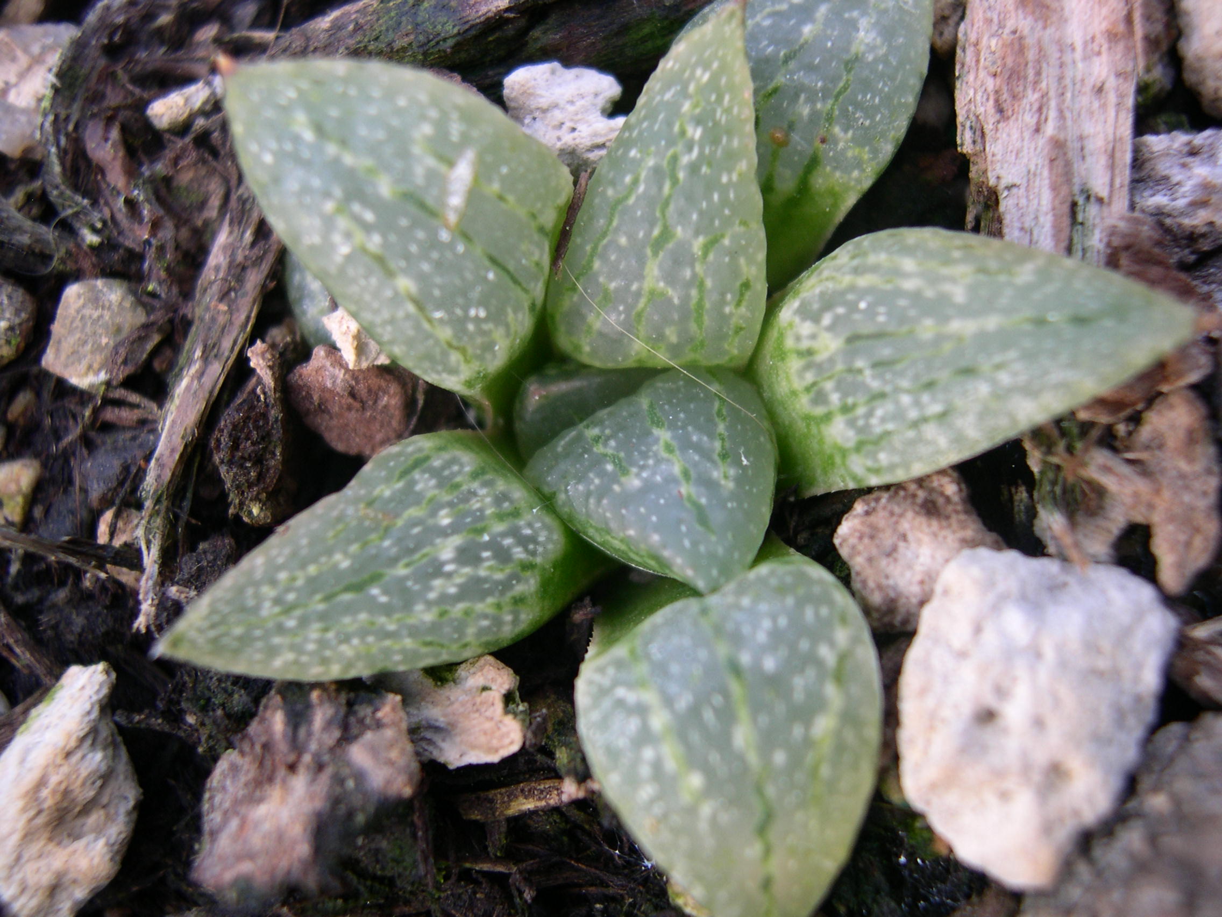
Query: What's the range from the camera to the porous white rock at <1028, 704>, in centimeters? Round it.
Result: approximately 4 centimeters
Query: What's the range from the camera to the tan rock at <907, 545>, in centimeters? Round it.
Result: approximately 5 centimeters
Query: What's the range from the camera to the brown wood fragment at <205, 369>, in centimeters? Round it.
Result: approximately 5 centimeters
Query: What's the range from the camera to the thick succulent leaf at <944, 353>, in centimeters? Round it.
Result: approximately 4 centimeters
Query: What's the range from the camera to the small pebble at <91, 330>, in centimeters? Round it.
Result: approximately 6 centimeters
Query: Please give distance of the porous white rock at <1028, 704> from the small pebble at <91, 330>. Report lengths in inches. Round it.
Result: approximately 2 inches
